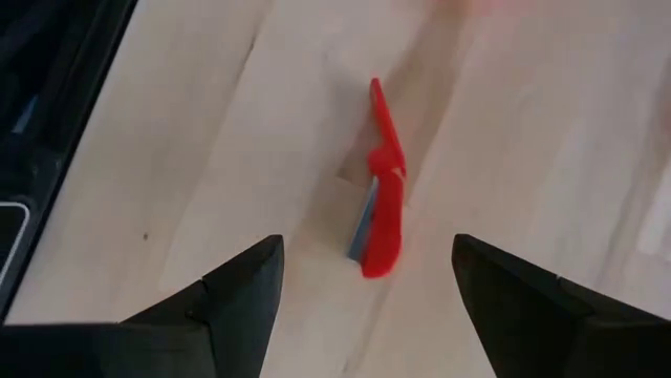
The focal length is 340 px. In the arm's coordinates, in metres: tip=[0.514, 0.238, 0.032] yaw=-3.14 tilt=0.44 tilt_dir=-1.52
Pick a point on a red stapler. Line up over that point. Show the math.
Red stapler: pixel (382, 184)
Going straight down, the gripper lands at: (372, 241)
Error right in the image ≈ 0.003 m
Error up in the image ≈ 0.022 m
Image right, in the arm's axes = (cos(yaw), sin(yaw)) = (cos(-3.14), sin(-3.14)) = (-1.000, -0.002)
Image up, in the arm's axes = (-sin(yaw), cos(yaw)) = (0.002, -1.000)
Move = error right × image right + error up × image up = 0.003 × (-1.000, -0.002) + 0.022 × (0.002, -1.000) = (-0.003, -0.022) m
New position = tip + move = (0.514, 0.238) + (-0.003, -0.022) = (0.511, 0.216) m
Distance to move = √((-0.003)² + (-0.022)²) = 0.022 m
Already lined up (within 0.02 m)? 0.022 ≥ 0.02, so no
